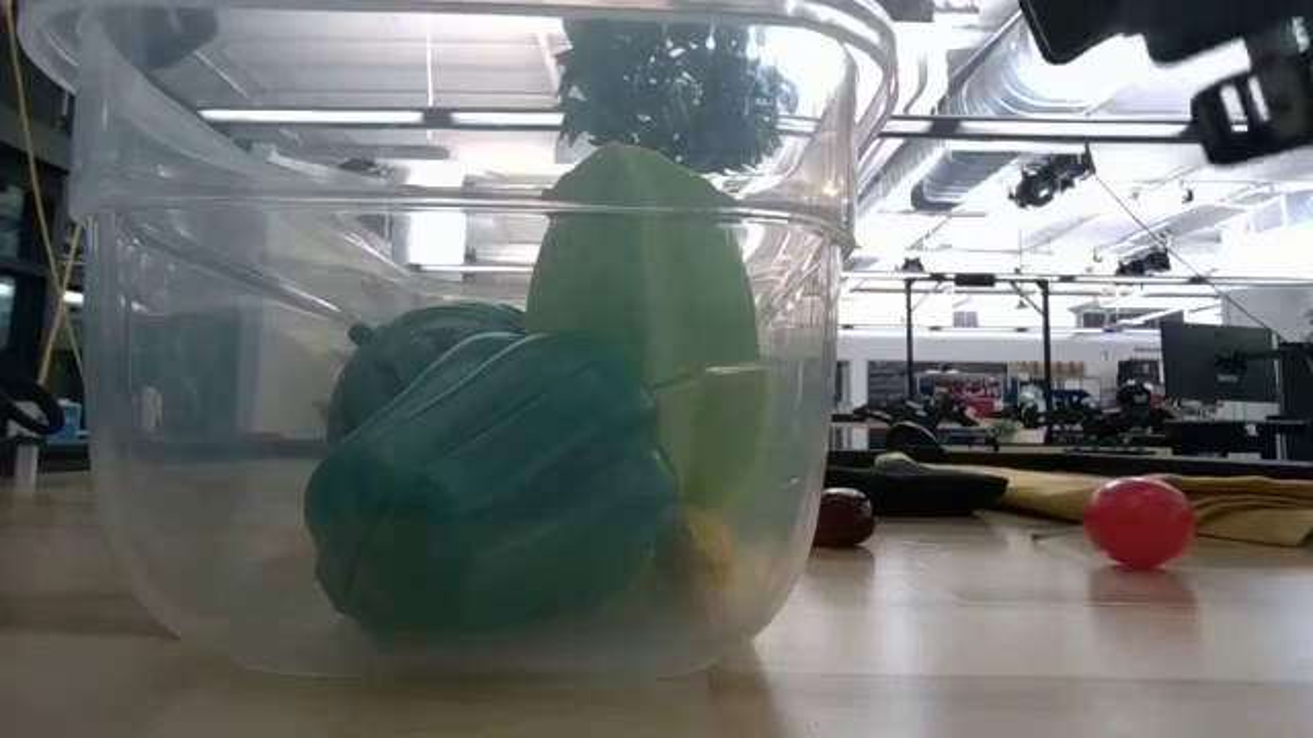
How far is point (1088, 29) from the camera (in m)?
0.307
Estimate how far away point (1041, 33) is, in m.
0.315
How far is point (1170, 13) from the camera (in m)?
0.213
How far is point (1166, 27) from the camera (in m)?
0.214
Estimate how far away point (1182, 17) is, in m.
0.215
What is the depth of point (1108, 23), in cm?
30.2
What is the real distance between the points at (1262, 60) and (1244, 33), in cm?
2.3
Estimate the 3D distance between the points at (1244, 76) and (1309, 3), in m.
0.050
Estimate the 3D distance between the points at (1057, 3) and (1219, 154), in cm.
9.8
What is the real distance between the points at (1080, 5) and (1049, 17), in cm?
1.2
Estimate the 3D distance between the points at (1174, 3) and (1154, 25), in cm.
0.9
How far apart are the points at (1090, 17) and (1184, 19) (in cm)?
10.5
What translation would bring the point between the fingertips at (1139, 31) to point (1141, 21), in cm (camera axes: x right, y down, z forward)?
-0.2, -0.2, -0.3
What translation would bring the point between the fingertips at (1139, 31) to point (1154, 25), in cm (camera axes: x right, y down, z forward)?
0.2, 0.0, -0.4
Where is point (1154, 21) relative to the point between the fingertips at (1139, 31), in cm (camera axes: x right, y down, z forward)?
0.1, -0.1, -0.5
